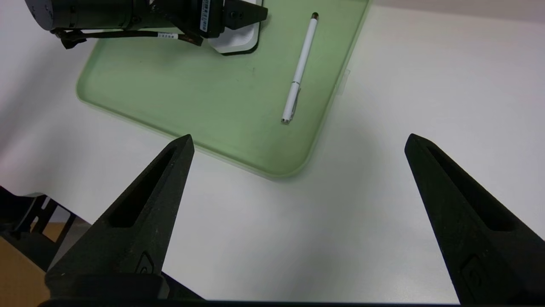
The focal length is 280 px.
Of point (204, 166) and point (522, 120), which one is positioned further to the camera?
point (204, 166)

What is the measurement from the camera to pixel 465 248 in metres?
0.07

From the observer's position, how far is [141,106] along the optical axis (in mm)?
376

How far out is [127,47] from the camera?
0.42m

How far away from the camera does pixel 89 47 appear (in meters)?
0.45

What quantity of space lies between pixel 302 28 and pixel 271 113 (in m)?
0.11

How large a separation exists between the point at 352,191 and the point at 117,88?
358 millimetres

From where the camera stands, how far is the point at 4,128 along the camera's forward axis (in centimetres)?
46.3

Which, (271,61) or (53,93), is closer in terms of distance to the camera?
(271,61)

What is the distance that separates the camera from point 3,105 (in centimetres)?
47.9

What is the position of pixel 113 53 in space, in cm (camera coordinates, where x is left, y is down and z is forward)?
(24.8, -15.8, 42.2)

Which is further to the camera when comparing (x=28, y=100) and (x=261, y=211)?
(x=28, y=100)

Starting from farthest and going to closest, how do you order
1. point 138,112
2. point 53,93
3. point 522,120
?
point 53,93, point 138,112, point 522,120

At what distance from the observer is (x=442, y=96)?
264 millimetres

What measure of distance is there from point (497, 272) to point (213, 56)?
0.36 metres

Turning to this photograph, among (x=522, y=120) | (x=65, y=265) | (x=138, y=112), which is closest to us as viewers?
(x=65, y=265)

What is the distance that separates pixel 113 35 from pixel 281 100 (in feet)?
0.57

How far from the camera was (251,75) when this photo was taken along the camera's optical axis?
334 millimetres

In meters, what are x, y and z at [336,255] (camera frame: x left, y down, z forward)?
(-0.057, 0.093, 0.257)

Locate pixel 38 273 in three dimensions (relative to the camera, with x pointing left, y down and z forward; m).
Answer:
(0.432, 0.215, 0.501)

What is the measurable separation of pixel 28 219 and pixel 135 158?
14.85 inches

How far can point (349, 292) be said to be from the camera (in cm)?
24.5

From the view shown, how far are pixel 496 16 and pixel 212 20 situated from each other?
27.7 centimetres
